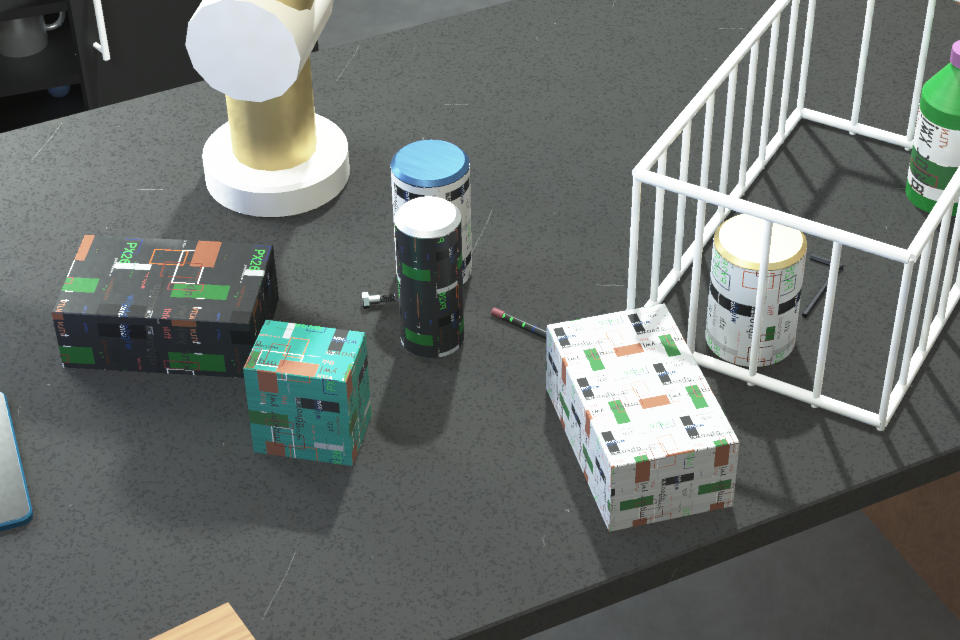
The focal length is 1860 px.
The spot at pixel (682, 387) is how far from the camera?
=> 1.41 meters
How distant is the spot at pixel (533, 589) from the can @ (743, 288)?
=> 0.30 meters
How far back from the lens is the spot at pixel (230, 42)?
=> 1.58 meters
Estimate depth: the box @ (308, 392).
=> 1.40 meters
